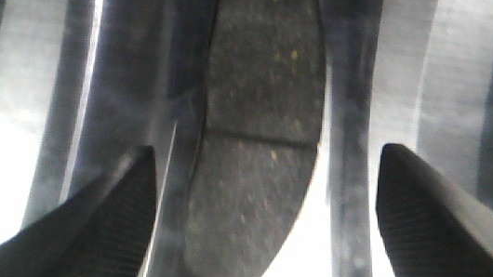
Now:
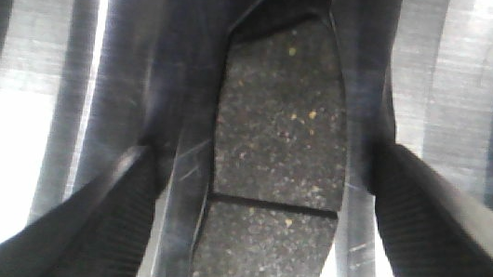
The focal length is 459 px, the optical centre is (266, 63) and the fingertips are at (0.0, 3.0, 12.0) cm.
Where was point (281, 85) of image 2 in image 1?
[265, 27]
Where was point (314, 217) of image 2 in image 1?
[297, 150]
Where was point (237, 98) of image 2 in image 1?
[227, 41]
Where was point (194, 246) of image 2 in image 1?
[190, 180]
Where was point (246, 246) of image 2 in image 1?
[236, 179]
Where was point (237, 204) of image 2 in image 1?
[228, 139]
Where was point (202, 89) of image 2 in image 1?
[196, 35]
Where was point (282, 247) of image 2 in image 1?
[268, 179]
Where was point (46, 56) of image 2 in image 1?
[54, 5]
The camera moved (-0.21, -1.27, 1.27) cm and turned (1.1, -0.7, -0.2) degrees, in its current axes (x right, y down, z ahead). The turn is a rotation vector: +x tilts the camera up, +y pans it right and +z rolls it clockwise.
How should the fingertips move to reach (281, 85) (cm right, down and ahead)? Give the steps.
In image 1: (265, 27)
Lens distortion: small
With the camera's turn undone = (265, 27) rotated by (-1.1, 0.7, 0.2) degrees = (271, 36)
Disparity in y = 36 - 85 = -49 px
Pixels from centre = 36 - 63 = -27 px
Depth = (focal length * move down - pixels from centre * move ahead) / disparity = (459 * (-1.27) - (-27) * 1.27) / (-49) = (-582.93 - (-34.29)) / (-49) = -548.64 / (-49) = 11.2 cm
Right of the camera = (x - centre x) * depth / focal length = (281 - 266) * 11.2 / 459 = 0.4 cm
Down from the camera = (y - centre y) * depth / focal length = (85 - 63) * 11.2 / 459 = 0.5 cm
Offset = (right, down, depth) - fingertips = (0.4, 0.5, 11.2) - (0.0, 3.0, 12.0) = (0.4, -2.5, -0.8) cm
Between the fingers? no
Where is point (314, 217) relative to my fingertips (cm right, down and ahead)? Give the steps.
In image 1: (297, 150)
Lens distortion: small
With the camera's turn undone = (297, 150) rotated by (-1.1, 0.7, 0.2) degrees = (302, 159)
Disparity in y = 159 - 217 = -58 px
Pixels from centre = 159 - 63 = 96 px
Depth = (focal length * move down - pixels from centre * move ahead) / disparity = (459 * (-1.27) - 96 * 1.27) / (-58) = (-582.93 - 121.92) / (-58) = -704.85 / (-58) = 12.2 cm
Right of the camera = (x - centre x) * depth / focal length = (314 - 266) * 12.2 / 459 = 1.3 cm
Down from the camera = (y - centre y) * depth / focal length = (217 - 63) * 12.2 / 459 = 4.1 cm
Offset = (right, down, depth) - fingertips = (1.3, 4.1, 12.2) - (0.0, 3.0, 12.0) = (1.3, 1.1, 0.2) cm
Between the fingers? maybe
